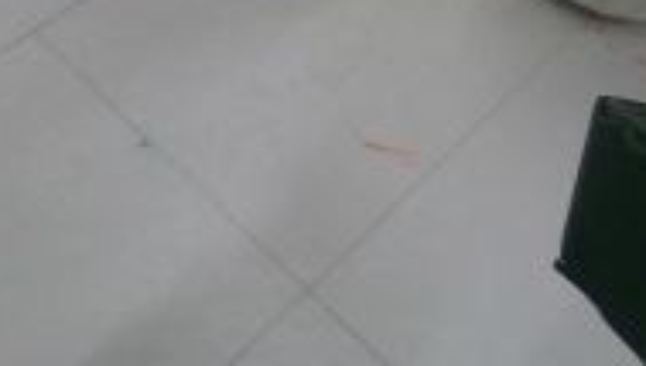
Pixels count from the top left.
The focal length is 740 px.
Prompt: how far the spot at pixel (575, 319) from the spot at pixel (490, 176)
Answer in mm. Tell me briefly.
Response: That's roughly 37 millimetres.

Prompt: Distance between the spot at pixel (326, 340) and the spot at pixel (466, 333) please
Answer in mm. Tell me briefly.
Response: 30 millimetres

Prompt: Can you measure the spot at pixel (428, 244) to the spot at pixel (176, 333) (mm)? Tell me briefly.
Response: Roughly 59 millimetres.

